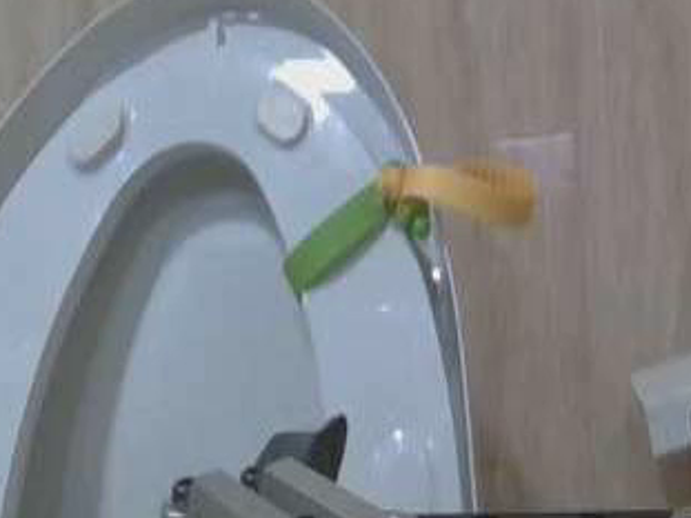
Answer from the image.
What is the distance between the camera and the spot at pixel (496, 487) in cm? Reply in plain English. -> Estimated at 76.9 centimeters.
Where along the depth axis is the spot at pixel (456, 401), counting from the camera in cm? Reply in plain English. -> That's 42.0 centimeters.
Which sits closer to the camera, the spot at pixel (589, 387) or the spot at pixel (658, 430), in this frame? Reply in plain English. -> The spot at pixel (658, 430), I think.
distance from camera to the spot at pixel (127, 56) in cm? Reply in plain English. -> It's about 55.3 centimeters away.
